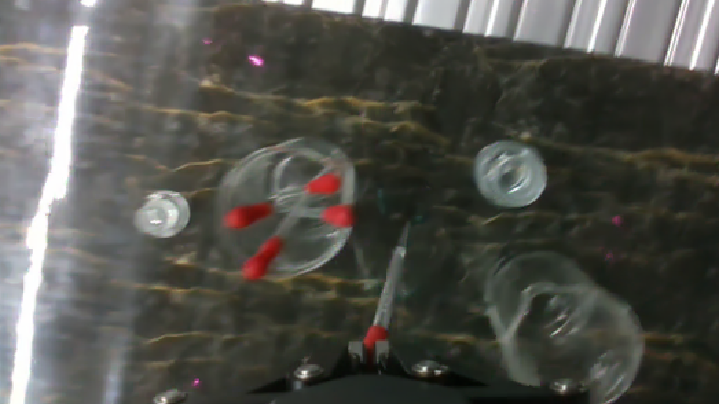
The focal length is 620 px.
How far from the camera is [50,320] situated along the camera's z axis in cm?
53.3

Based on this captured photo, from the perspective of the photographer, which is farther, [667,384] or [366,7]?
[667,384]

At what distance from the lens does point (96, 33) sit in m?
0.491

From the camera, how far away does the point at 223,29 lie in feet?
1.589

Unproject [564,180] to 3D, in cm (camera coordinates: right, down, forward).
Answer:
(16.2, -1.7, 48.8)

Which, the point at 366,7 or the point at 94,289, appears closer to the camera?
the point at 366,7

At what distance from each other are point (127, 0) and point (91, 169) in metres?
0.137

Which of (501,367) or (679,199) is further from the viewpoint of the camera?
(501,367)

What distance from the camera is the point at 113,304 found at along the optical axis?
52.8 cm

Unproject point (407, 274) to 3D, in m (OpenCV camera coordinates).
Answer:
(0.039, 0.059, 0.508)

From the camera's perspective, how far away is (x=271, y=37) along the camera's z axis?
1.585 feet

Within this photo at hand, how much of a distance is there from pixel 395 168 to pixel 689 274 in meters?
0.250

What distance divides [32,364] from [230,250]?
0.198 m

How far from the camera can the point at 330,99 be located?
1.602 feet

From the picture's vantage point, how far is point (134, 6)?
1.592 feet

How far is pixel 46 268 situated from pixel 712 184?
0.542 meters

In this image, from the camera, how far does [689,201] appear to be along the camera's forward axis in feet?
1.588

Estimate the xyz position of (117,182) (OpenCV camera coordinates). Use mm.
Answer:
(-195, -16, 510)

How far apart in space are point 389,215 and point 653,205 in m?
0.209

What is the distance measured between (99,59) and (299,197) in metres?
0.192

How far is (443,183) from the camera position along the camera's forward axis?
1.622 feet
